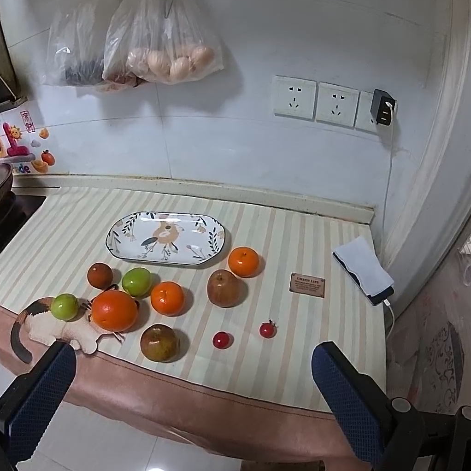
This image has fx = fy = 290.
On a crowded shelf, which would be easier to squeeze into a gap, the floral oval plate at (181, 239) or the orange at (168, 297)?

the orange

If a list named the orange at (168, 297) as the compact one and the floral oval plate at (181, 239) as the bulky one, would the list contain an error?

no

